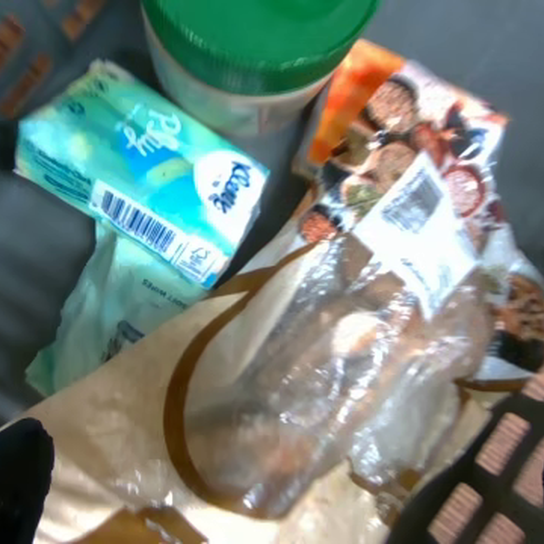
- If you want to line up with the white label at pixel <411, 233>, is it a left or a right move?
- right
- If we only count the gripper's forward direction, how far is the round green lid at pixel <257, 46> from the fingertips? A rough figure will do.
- 7cm
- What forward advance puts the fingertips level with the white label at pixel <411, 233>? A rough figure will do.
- 9cm
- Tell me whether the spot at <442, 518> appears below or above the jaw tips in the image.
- below
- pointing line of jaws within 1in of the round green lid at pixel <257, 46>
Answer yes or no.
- no
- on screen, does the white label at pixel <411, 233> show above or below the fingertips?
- above
